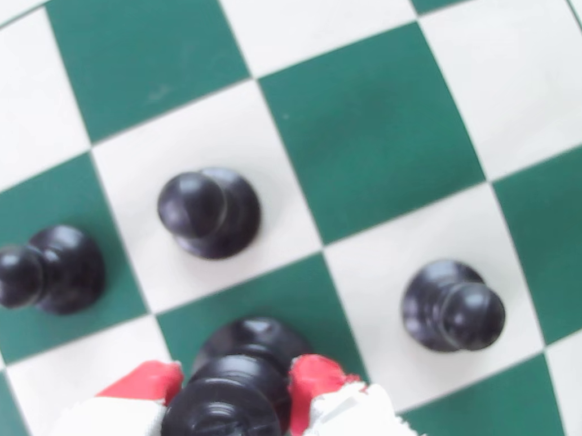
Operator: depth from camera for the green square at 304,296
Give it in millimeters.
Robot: 139 mm
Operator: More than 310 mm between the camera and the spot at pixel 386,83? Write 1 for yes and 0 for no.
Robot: 0
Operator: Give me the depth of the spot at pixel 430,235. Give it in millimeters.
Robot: 139 mm
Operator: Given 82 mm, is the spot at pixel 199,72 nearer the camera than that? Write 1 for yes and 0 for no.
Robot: 0
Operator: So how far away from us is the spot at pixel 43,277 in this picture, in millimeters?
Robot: 119 mm
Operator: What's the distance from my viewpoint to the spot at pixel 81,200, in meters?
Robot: 0.143 m
